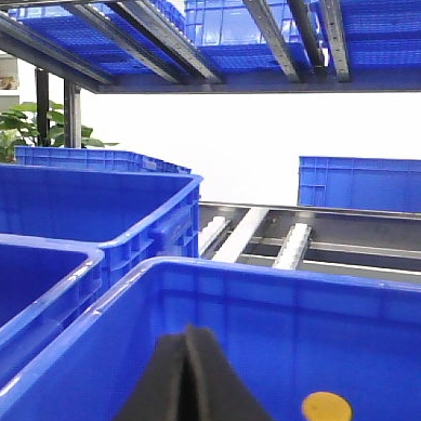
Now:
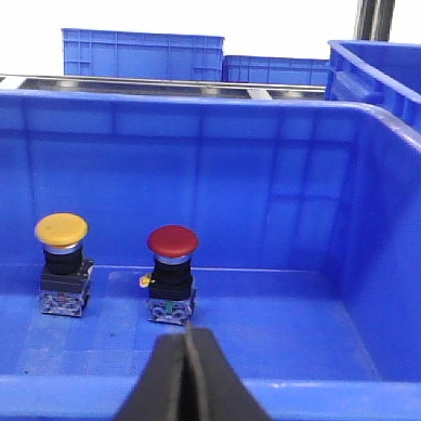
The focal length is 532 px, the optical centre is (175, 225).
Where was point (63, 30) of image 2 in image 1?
[300, 158]
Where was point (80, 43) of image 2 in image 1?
[316, 169]
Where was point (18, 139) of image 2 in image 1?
[288, 313]
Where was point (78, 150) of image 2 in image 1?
[343, 329]
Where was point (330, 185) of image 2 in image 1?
out of view
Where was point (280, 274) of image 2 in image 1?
out of view
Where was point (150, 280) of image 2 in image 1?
out of view
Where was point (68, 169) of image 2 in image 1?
[331, 344]
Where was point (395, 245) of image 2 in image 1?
out of view
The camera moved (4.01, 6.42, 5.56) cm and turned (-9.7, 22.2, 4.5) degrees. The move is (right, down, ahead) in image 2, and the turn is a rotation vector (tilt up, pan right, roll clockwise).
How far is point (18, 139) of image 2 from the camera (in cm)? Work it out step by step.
Match in image 1: (288, 313)
Lens distortion: small
With the camera's turn undone = (288, 313) rotated by (9.7, -22.2, -4.5) degrees = (82, 220)
Shift in y = 220 - 139 = 81 px
Pixels from centre = 220 - 225 = -5 px
Depth = (focal length * move down - pixels from centre * move ahead) / shift = (532 * 6.42 - (-5) * 5.56) / 81 = (3415.44 - (-27.8)) / 81 = 3443.24 / 81 = 42.5 cm
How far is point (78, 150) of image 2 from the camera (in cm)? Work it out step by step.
Match in image 1: (343, 329)
Lens distortion: small
With the camera's turn undone = (343, 329) rotated by (9.7, -22.2, -4.5) degrees = (134, 229)
Shift in y = 229 - 150 = 79 px
Pixels from centre = 229 - 225 = 4 px
Depth = (focal length * move down - pixels from centre * move ahead) / shift = (532 * 6.42 - 4 * 5.56) / 79 = (3415.44 - 22.24) / 79 = 3393.2 / 79 = 43.0 cm
